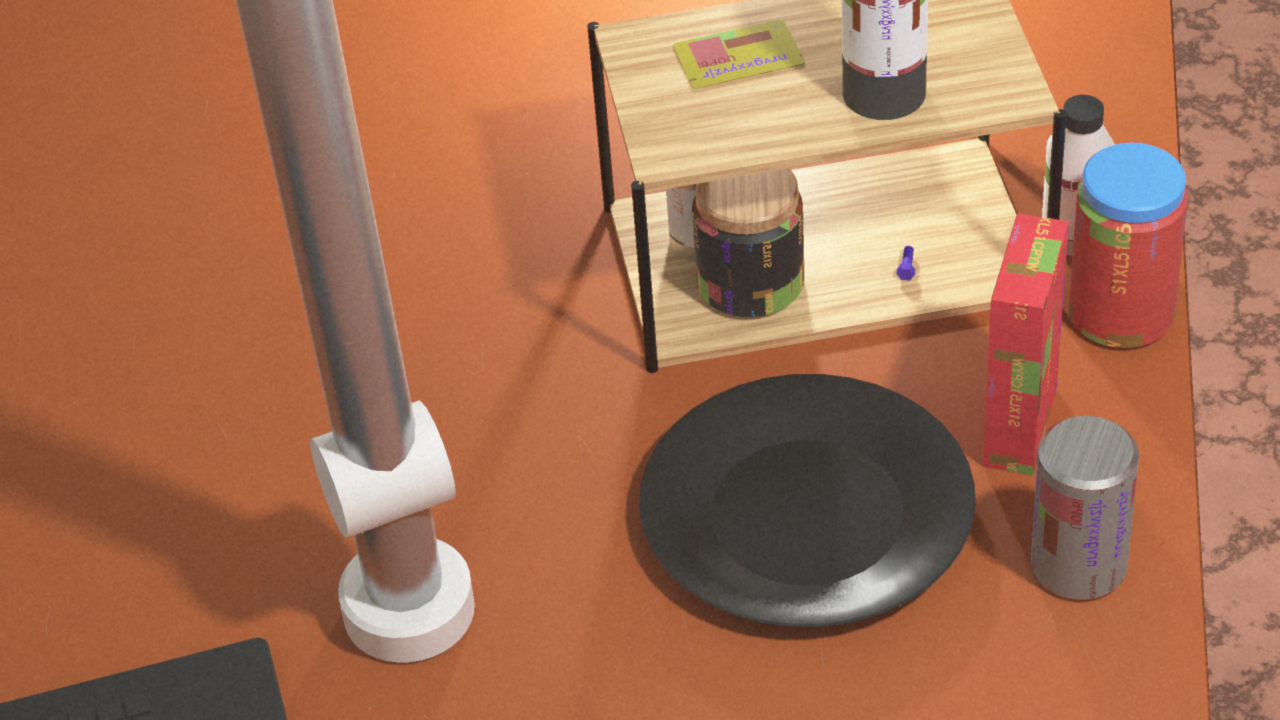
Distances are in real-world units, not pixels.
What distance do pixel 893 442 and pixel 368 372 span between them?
17.57 inches

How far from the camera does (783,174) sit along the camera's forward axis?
2.056m

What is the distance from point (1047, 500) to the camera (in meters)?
1.845

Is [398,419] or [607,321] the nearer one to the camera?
[398,419]

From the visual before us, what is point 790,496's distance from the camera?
1976 millimetres

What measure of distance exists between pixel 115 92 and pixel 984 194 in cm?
73.6

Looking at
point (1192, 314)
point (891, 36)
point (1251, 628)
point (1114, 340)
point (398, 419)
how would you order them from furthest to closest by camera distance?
1. point (1192, 314)
2. point (1251, 628)
3. point (1114, 340)
4. point (891, 36)
5. point (398, 419)

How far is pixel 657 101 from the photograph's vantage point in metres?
2.005

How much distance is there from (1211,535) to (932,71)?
3.488 feet

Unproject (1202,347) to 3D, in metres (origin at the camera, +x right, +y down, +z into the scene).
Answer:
(0.629, -0.014, 3.107)

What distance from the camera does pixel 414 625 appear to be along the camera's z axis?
6.151 ft

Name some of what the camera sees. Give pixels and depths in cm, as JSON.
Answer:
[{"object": "plate", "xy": [807, 500], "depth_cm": 197.3}, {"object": "bolt", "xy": [906, 264], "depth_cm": 210.9}]

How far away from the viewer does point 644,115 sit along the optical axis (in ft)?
6.545

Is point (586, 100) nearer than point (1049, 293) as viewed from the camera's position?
No

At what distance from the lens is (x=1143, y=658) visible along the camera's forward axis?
1.864 m

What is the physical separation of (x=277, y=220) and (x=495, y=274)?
0.191m

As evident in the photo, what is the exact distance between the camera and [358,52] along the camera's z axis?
2.356m

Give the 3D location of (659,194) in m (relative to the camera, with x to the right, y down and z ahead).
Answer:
(0.015, -0.131, 2.199)
